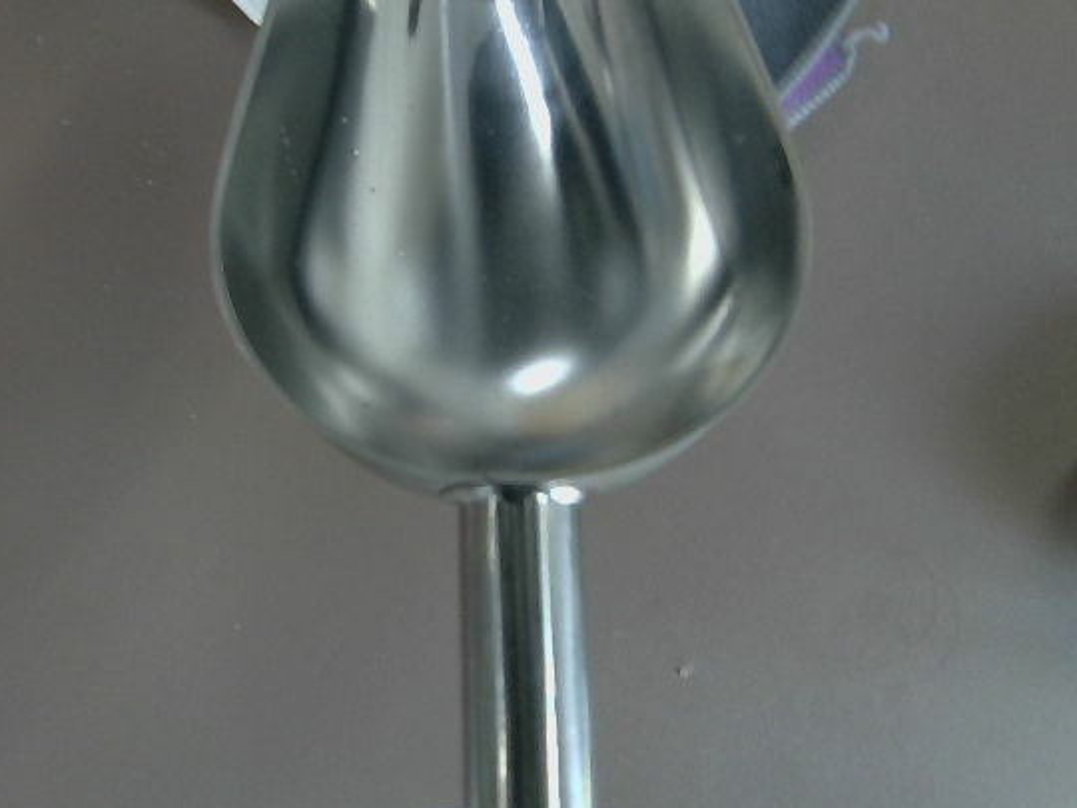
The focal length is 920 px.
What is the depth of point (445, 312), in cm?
12.4
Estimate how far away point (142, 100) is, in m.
0.34
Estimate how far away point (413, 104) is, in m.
0.13
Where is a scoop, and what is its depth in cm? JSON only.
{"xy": [507, 242], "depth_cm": 12.5}
